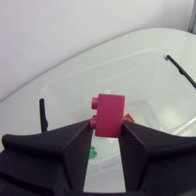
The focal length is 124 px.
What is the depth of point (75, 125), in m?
0.081
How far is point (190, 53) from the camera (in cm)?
50.8
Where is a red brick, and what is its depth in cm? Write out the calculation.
Location: (109, 114)
Endpoints: (104, 136), (109, 93)
Apparent size = √((109 − 104)² + (136 − 93)²) = 43 px
True size ≈ 3.6 cm
Distance from the camera = focal length × true size / apparent size = 124 × 3.6 / 43 = 10.4 cm
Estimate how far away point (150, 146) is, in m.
0.044
